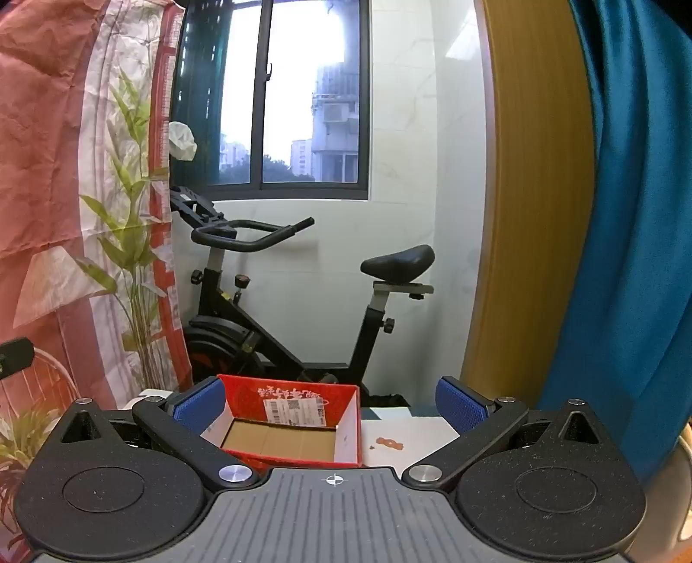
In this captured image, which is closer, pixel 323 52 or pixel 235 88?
pixel 323 52

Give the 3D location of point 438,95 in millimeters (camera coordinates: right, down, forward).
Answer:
(426, -829, 1054)

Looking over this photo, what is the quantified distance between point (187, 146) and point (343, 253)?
0.858m

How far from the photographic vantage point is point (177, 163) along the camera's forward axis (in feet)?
4.299

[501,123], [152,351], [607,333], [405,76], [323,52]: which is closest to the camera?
[607,333]

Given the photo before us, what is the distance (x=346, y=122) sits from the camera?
1285mm

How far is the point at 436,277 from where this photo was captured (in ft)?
3.951

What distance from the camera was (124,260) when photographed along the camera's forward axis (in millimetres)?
685

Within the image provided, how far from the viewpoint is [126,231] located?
2.234 feet

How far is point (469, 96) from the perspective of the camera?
0.738 m

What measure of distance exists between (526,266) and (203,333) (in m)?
1.057

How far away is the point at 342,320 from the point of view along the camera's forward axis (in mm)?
1385

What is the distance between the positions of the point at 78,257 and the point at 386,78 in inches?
48.87

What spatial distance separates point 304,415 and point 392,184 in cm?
94.5

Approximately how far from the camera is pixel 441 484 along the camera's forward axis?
0.188 ft

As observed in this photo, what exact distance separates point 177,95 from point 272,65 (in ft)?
1.743

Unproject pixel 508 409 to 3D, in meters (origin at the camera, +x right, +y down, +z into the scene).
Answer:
(0.053, 0.032, 0.083)

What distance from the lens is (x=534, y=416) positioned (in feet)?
0.266

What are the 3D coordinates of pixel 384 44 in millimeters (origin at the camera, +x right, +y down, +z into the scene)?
(216, -1078, 1021)

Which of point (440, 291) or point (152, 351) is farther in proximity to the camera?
point (440, 291)

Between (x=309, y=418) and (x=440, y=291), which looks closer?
(x=309, y=418)

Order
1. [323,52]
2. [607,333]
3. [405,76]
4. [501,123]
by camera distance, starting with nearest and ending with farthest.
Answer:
1. [607,333]
2. [501,123]
3. [405,76]
4. [323,52]

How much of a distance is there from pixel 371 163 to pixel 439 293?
57.5cm
